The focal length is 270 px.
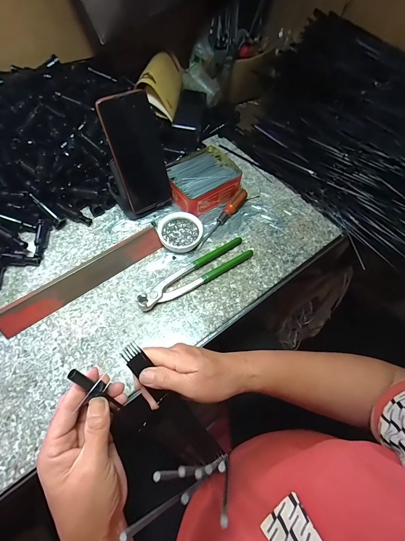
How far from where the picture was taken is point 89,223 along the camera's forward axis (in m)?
0.466

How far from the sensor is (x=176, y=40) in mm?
633

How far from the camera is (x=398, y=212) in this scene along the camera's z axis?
48.7 cm

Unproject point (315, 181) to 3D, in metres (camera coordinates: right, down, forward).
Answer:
(0.222, -0.174, 0.532)

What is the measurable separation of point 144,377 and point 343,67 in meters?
0.715

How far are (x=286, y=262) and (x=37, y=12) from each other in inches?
24.88

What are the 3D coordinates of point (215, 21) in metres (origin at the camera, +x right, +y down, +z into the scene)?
(0.028, -0.554, 0.602)

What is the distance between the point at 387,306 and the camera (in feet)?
4.172

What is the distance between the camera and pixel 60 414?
23.2cm

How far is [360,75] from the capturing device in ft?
1.831

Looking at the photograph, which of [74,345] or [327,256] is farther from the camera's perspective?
[327,256]

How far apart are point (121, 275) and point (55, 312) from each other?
0.107 m

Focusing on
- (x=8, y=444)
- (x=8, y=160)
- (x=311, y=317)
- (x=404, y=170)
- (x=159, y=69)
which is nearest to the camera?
(x=8, y=444)

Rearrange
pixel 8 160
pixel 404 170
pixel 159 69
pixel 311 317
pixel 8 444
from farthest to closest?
pixel 311 317 → pixel 159 69 → pixel 404 170 → pixel 8 160 → pixel 8 444

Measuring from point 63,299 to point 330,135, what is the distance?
0.591 m

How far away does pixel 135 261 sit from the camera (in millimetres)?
436

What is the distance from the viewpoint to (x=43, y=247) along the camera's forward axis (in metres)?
0.431

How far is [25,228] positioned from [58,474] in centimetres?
38.5

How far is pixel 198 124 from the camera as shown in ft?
1.867

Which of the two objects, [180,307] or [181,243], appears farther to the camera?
[181,243]

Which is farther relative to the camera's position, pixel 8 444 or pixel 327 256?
pixel 327 256

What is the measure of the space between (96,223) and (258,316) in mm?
674

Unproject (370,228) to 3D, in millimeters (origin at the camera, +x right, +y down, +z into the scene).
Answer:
(309, -77, 499)
